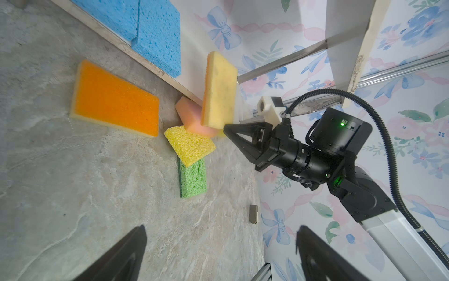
With image rows numbered from the top starting at zero, is the row number of the blue sponge at (156, 43) larger than that of the tan-yellow sponge at (192, 145)?
No.

In a right-to-left scan of the image, is the blue sponge at (156, 43) met after or before the midpoint?
After.

Making a collage where they overlap and the real depth order is kept, which of the blue sponge at (156, 43) or the pink sponge at (187, 108) goes in front?
The blue sponge.

